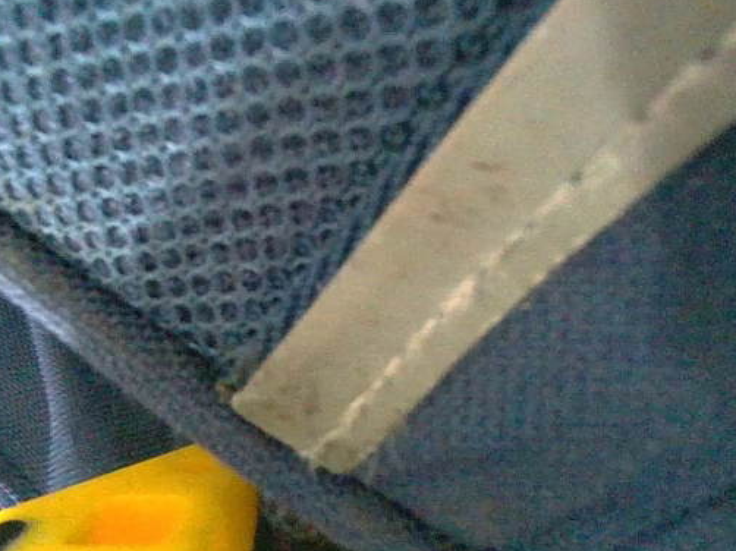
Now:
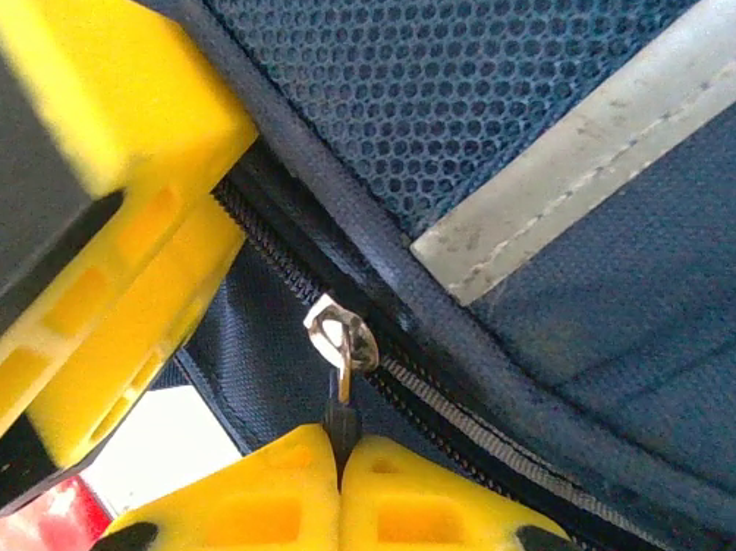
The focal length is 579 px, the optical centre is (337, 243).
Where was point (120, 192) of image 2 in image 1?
moved
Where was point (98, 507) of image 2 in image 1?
out of view
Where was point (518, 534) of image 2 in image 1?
on the gripper
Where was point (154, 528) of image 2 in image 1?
on the gripper
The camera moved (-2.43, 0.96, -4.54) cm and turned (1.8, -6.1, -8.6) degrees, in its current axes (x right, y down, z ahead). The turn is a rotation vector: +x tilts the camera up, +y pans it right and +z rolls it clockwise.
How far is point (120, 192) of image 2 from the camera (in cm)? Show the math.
Match in image 1: it moved, so can't triangulate
Depth ≈ 5.2 cm
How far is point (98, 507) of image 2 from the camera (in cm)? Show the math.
Match in image 1: out of view, so can't triangulate
Depth ≈ 19.3 cm
